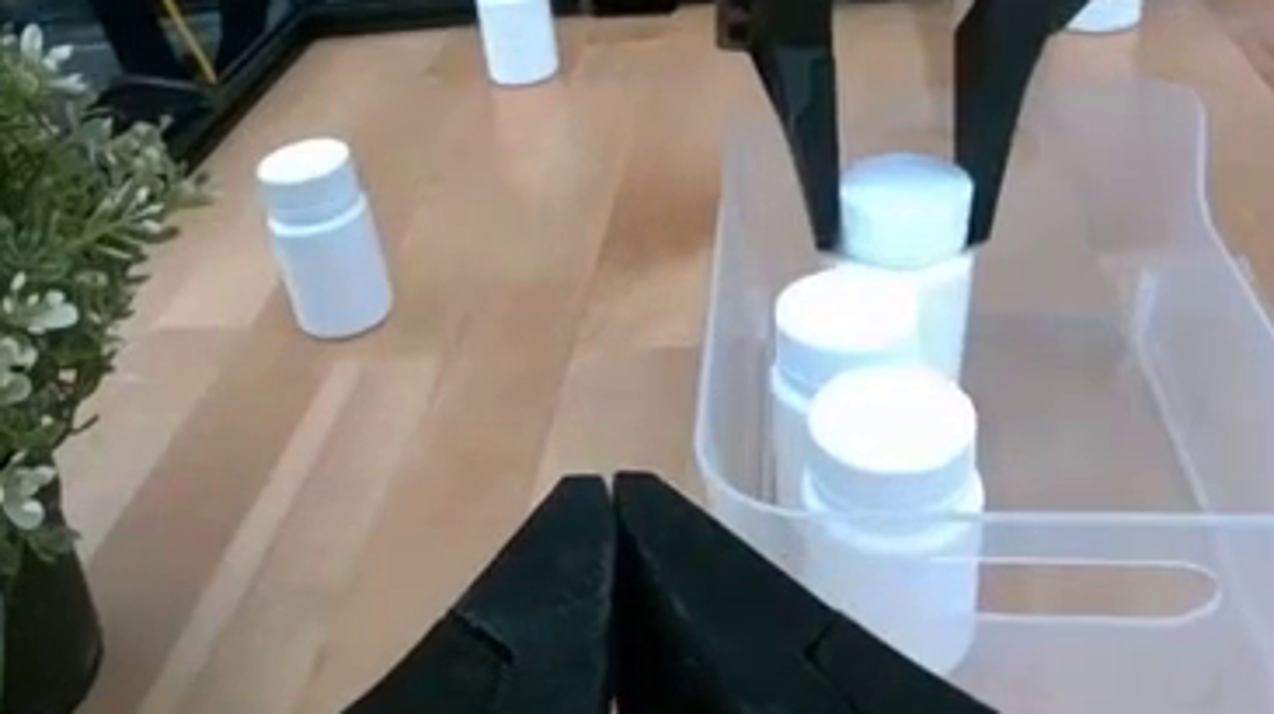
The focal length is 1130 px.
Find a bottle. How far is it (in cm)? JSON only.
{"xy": [308, 179], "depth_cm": 42.7}
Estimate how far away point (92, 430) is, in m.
0.437
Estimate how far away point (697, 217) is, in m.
0.496
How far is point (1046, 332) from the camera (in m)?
0.389
